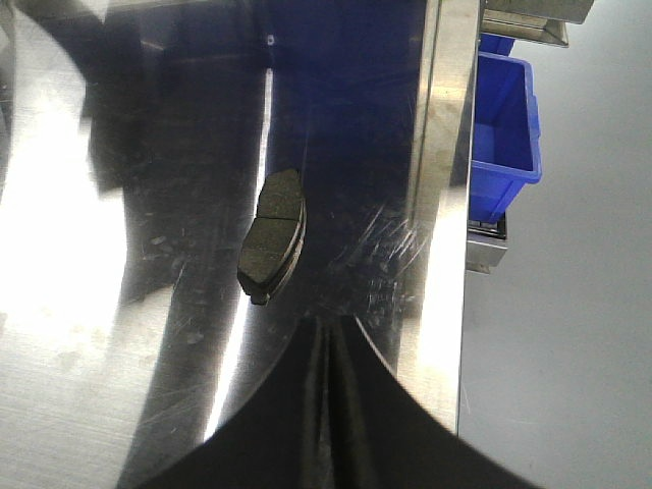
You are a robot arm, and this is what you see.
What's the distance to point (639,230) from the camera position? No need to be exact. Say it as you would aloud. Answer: Fifty inches.
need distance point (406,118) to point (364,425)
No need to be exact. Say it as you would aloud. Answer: Fifteen inches.
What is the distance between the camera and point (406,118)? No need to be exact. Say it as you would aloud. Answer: Seventeen inches.
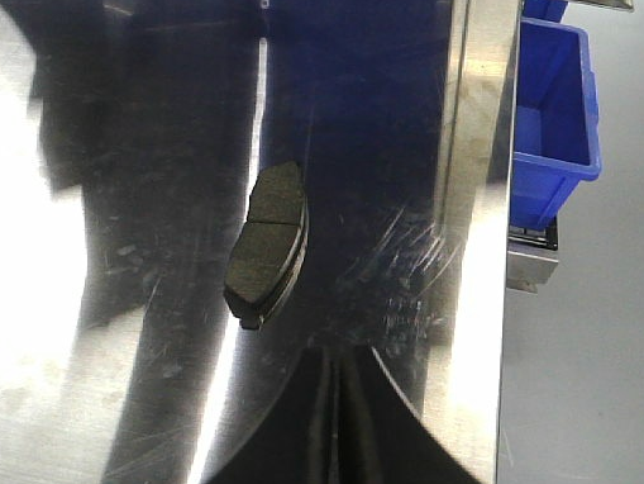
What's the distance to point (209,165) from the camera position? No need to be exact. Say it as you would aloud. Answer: Sixteen inches.
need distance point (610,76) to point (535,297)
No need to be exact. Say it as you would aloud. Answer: Twenty-six inches.
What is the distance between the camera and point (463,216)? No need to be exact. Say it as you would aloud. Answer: Fourteen inches.
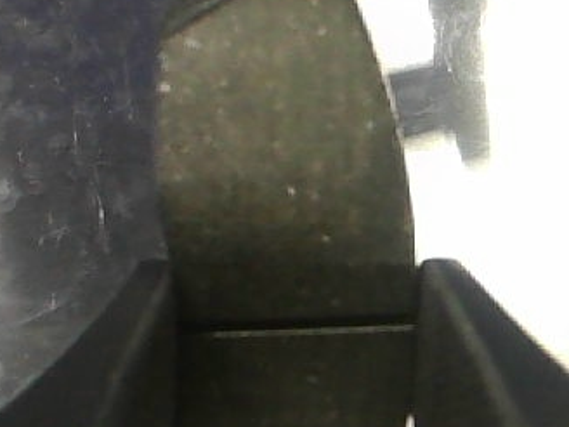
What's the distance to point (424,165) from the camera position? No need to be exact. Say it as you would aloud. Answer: Thirteen inches.
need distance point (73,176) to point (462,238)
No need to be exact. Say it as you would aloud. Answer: Six inches.
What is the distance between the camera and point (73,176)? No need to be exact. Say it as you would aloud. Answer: Twelve inches.
